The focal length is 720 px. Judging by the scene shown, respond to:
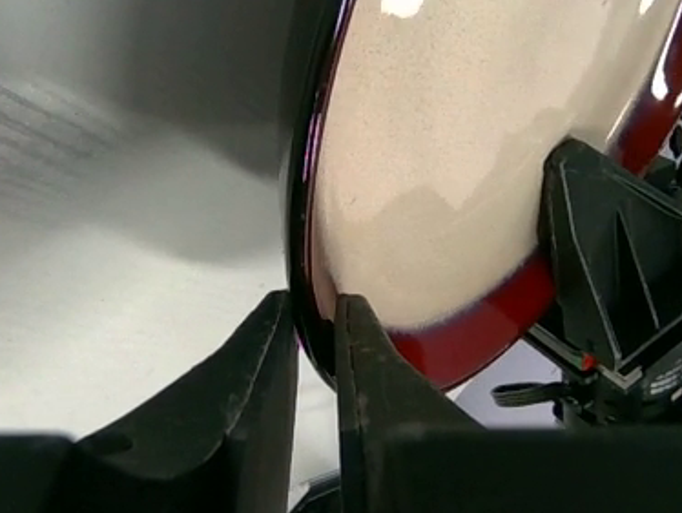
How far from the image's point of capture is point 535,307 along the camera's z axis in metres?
0.251

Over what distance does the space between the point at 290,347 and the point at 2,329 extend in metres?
0.073

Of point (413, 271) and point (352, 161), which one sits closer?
point (352, 161)

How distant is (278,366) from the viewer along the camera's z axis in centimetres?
11.4

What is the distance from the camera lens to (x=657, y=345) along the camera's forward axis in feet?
0.810

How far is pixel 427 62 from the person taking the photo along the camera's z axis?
0.521 ft

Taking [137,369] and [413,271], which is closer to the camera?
[413,271]

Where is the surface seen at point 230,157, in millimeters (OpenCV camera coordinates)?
(-28, -25, 183)

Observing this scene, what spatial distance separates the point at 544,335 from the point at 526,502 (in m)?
0.243

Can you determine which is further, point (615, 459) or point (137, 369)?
point (137, 369)

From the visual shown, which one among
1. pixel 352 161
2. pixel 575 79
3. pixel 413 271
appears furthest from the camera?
pixel 575 79

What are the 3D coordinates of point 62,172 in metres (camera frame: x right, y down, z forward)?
(-0.056, -0.017, 0.143)

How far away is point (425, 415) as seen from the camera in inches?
3.26

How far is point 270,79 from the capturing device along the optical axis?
0.567 ft

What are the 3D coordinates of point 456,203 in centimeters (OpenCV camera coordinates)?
(3.2, -1.5, 19.8)

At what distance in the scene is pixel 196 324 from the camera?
0.231 m

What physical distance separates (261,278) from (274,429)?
12.9 centimetres

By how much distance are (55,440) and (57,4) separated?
9.8 cm

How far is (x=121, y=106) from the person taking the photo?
143mm

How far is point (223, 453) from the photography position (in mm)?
70

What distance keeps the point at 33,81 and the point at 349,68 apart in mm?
58

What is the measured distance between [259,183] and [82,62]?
7.9 cm

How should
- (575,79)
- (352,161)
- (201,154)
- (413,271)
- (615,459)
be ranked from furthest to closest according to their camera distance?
(575,79), (413,271), (201,154), (352,161), (615,459)
